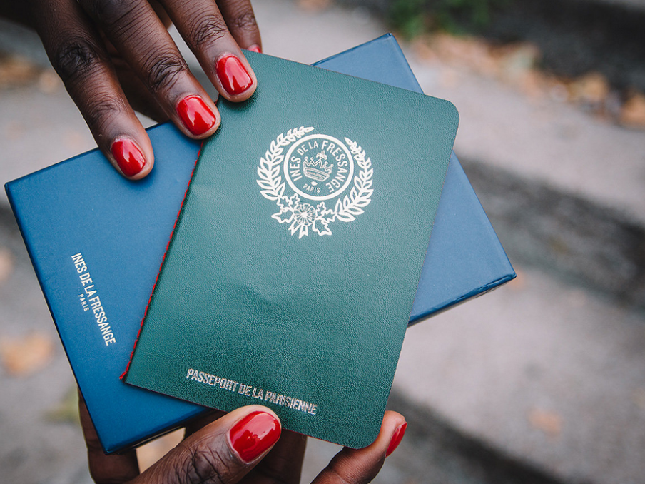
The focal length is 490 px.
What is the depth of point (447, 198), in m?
0.202
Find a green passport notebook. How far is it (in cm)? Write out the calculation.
Location: (300, 250)
Endpoints: (238, 405), (367, 81)
Apparent span = sqrt((367 - 238)^2 + (405 - 81)^2) = 349 px
Physical span: about 13.5 cm
Distance = focal length * physical span / apparent span = 490 * 13.5 / 349 = 19.0 cm
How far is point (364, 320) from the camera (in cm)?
18.6
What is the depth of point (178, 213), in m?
0.196
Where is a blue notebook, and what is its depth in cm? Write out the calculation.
Location: (134, 233)
Endpoints: (43, 288), (474, 192)
Apparent span = sqrt((474 - 43)^2 + (288 - 192)^2) = 442 px
Physical span: about 17.6 cm
Distance = focal length * physical span / apparent span = 490 * 17.6 / 442 = 19.5 cm
